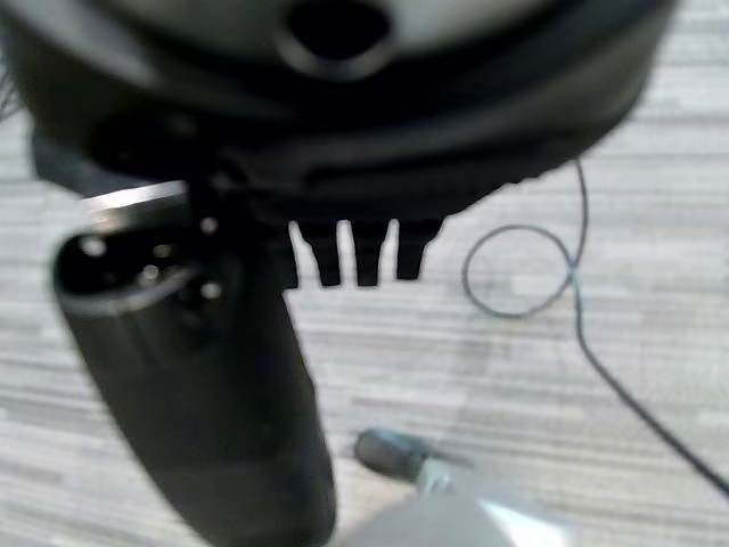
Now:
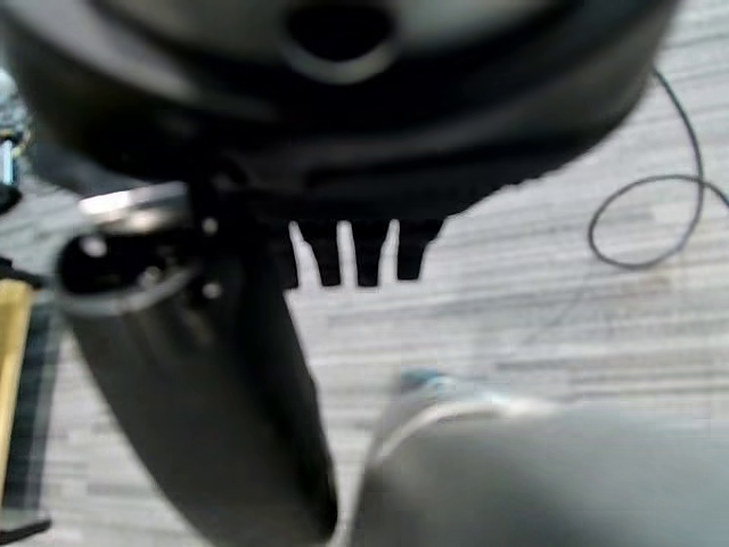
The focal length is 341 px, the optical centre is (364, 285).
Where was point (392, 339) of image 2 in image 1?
hidden
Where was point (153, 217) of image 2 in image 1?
moved
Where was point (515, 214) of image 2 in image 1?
hidden
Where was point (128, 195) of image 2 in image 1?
moved
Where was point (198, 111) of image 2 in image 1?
on the gripper
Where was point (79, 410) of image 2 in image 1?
out of view
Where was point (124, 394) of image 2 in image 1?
on the gripper
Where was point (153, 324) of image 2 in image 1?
on the gripper
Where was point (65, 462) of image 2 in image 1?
out of view
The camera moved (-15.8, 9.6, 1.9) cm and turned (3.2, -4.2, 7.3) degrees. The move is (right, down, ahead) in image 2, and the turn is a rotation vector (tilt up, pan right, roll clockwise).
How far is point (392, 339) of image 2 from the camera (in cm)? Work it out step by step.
Match in image 1: hidden, so can't triangulate
Depth ≈ 62.1 cm
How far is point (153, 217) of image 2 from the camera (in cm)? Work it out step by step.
Match in image 1: it moved, so can't triangulate
Depth ≈ 5.8 cm
